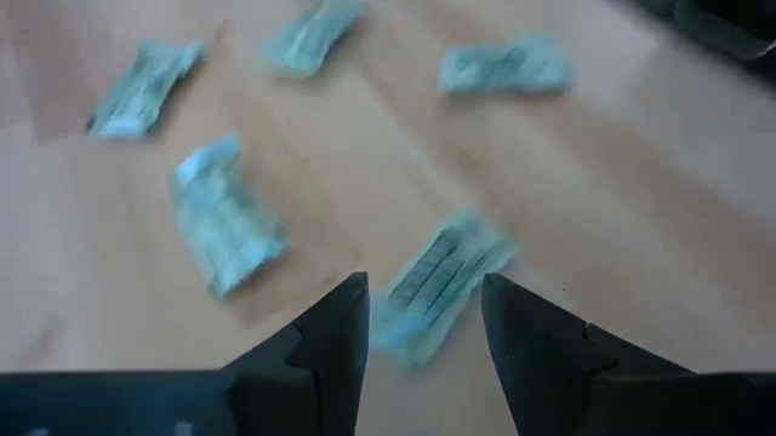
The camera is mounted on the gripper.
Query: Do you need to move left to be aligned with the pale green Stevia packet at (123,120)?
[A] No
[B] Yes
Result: B
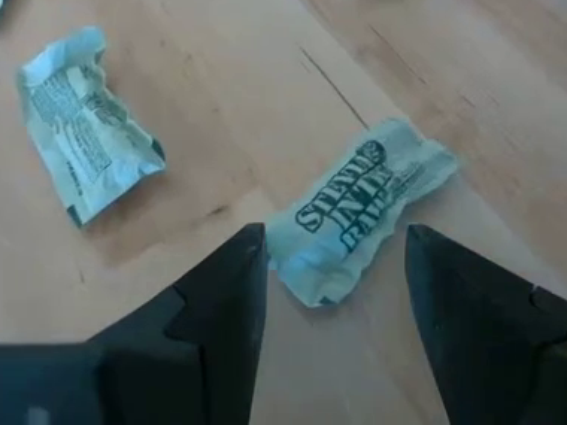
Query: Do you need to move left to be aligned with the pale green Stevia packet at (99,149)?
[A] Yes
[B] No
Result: A
